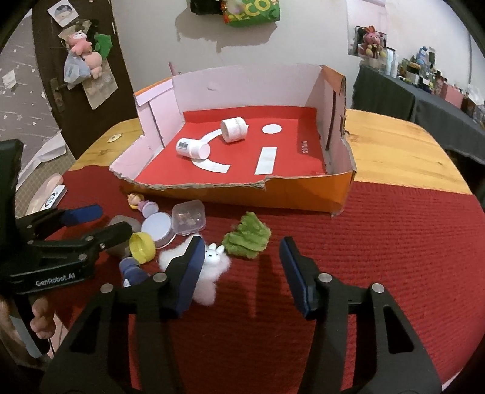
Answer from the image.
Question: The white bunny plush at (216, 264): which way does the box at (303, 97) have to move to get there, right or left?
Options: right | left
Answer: left

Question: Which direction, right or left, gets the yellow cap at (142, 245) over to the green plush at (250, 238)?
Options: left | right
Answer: right

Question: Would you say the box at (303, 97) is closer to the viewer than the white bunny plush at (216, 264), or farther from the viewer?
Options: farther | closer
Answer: farther

